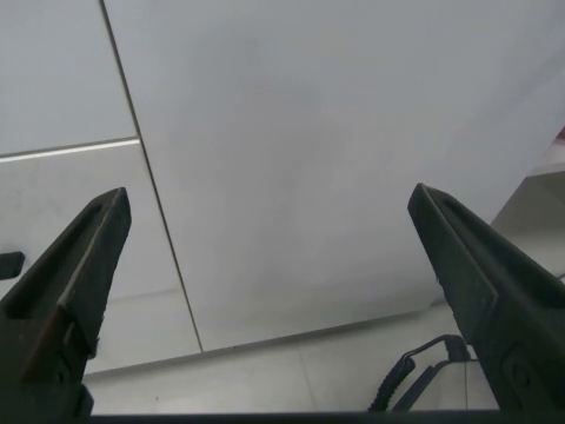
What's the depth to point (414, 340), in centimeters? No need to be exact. 77 centimeters
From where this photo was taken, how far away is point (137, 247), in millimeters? 367 millimeters
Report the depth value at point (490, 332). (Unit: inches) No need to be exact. 4 inches
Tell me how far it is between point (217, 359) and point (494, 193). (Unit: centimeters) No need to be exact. 53 centimeters
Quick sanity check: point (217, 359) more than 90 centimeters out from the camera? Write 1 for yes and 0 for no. 0
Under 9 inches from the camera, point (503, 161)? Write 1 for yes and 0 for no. 0
